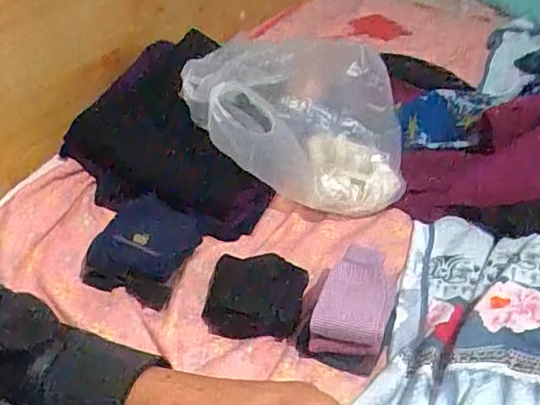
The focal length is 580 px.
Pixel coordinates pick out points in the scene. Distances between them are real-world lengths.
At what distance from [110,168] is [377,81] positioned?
1.346ft

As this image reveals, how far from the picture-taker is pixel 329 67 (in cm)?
90.6

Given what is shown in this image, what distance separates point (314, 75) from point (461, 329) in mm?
481

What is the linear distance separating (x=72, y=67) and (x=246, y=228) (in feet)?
1.047

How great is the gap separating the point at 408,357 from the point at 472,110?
0.507 m

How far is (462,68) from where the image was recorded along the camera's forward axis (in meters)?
1.432

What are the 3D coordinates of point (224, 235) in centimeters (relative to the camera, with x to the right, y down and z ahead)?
(-6.6, 4.8, 83.9)

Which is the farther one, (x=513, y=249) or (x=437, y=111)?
(x=437, y=111)

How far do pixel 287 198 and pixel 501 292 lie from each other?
312mm

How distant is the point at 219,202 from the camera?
822 millimetres

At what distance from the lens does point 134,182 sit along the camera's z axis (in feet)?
2.741

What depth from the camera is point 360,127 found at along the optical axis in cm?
88.9

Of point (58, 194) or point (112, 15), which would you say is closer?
point (112, 15)

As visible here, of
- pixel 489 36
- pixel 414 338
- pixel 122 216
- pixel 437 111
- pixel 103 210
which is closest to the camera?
pixel 414 338

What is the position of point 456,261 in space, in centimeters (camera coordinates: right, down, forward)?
(25.4, 8.1, 78.6)

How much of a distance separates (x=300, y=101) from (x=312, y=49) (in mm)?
78

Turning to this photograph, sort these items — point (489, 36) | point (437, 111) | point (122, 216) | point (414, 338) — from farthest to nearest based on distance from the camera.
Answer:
point (489, 36) → point (437, 111) → point (122, 216) → point (414, 338)

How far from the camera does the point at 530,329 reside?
2.145 ft

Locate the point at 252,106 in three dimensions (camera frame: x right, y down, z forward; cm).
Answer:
(-2.5, -13.4, 81.1)

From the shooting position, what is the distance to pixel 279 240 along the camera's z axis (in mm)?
815

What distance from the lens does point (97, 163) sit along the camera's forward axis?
32.92 inches

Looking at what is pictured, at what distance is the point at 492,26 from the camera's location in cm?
124.6

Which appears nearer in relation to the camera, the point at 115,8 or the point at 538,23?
the point at 115,8
